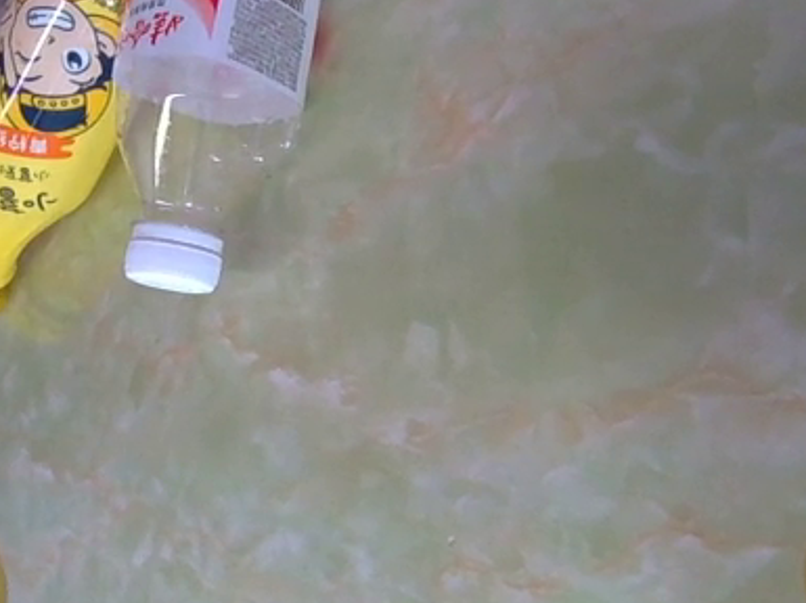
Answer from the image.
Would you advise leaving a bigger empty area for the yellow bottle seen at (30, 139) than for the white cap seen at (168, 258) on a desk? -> yes
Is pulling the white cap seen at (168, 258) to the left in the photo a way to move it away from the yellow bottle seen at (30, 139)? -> no
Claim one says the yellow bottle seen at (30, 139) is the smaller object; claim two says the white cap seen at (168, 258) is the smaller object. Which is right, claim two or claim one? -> claim two
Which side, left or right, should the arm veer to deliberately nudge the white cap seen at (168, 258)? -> left
